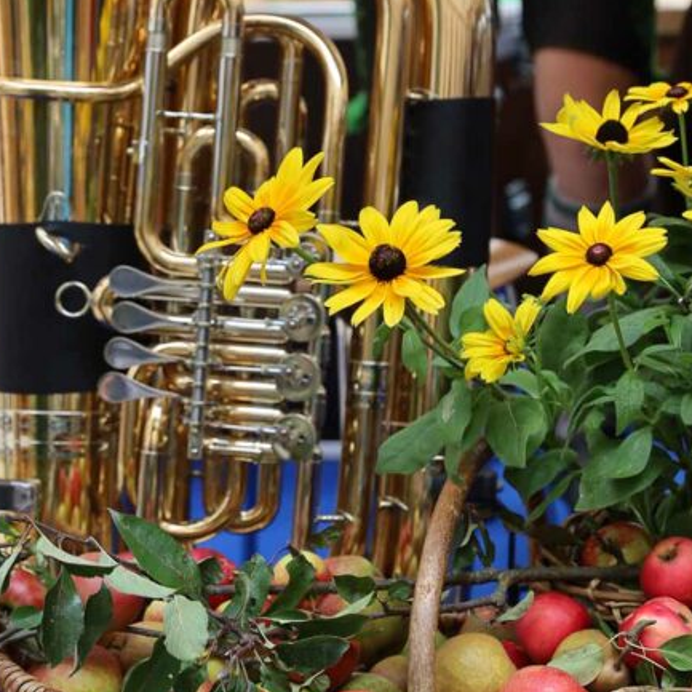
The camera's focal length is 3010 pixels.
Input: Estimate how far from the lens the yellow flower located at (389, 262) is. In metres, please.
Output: about 2.05 m
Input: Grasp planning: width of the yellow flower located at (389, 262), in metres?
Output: about 0.11 m
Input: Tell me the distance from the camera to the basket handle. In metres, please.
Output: about 2.09 m
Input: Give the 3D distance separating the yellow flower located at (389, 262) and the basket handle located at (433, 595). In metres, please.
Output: about 0.24 m
